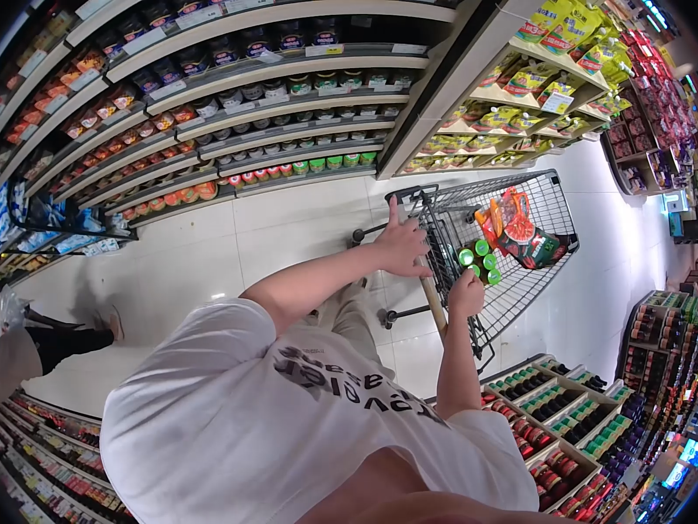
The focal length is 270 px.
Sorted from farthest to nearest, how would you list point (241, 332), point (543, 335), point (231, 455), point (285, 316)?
1. point (543, 335)
2. point (285, 316)
3. point (241, 332)
4. point (231, 455)

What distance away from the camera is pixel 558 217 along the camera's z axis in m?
0.876

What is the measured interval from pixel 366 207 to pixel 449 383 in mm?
1200

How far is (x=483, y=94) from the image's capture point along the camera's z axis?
63.4cm

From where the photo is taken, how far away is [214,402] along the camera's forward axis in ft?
0.515

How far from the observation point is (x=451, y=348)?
0.527m

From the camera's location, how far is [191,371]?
0.555 ft

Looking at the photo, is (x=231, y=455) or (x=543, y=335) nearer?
(x=231, y=455)

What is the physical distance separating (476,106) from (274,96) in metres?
0.719

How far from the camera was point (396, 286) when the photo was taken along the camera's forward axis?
1.443 meters

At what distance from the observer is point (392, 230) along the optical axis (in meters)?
0.546

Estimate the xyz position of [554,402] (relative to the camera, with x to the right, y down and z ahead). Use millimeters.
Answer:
(1162, 778, 1017)

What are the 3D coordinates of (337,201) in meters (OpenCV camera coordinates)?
(-0.066, -0.343, 1.487)

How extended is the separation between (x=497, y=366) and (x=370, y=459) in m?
1.746

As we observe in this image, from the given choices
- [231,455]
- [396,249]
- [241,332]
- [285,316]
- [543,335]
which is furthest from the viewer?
[543,335]

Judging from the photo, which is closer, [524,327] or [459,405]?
[459,405]

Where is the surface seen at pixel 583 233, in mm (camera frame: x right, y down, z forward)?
(1673, -208, 1358)

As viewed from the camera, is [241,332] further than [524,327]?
No

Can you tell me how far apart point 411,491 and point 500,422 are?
0.285m

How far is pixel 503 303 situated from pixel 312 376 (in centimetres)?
82.1

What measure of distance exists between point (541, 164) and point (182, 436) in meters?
2.040

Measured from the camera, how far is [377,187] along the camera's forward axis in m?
1.529

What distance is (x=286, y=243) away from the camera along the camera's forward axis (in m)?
1.458
